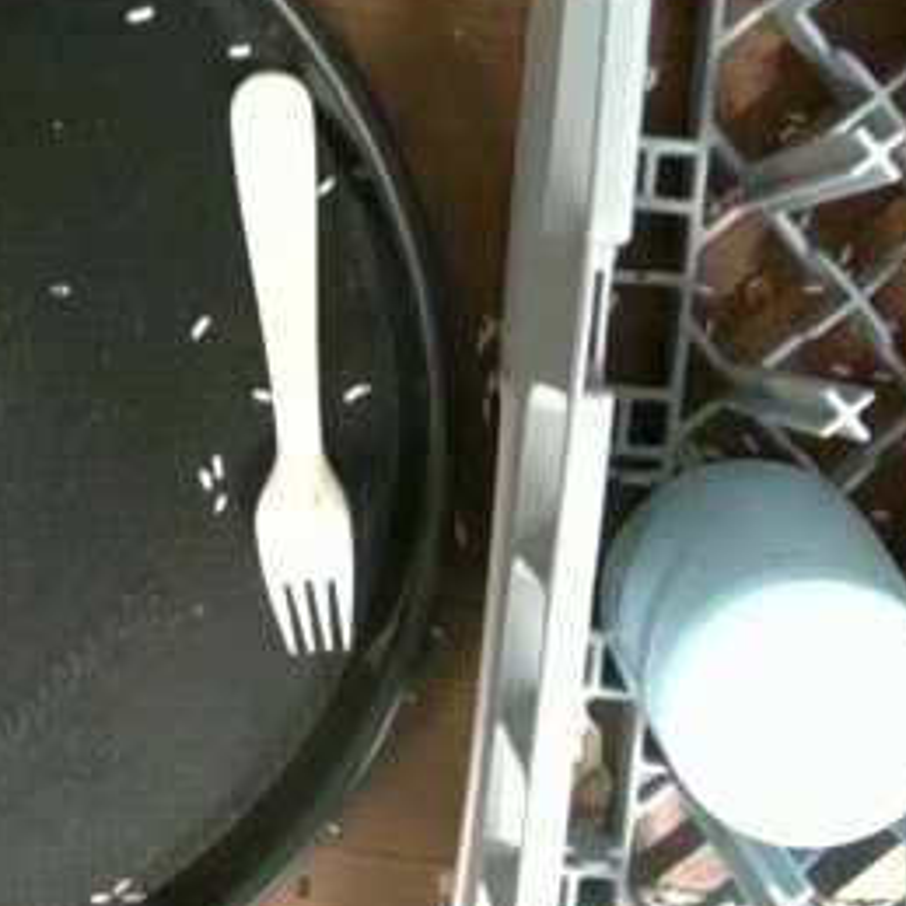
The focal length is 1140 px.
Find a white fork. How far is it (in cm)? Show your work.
Location: (306, 550)
Edge pixels: (276, 71), (311, 650)
Span in pixels = √((311 - 276)² + (650 - 71)²) = 580 px
Actual span ≈ 16.1 cm
Distance from the camera = focal length · actual span / span in pixels = 1140 · 16.1 / 580 = 31.6 cm
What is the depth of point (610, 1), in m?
0.220
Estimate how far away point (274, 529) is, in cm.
31.3
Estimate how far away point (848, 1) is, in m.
0.314
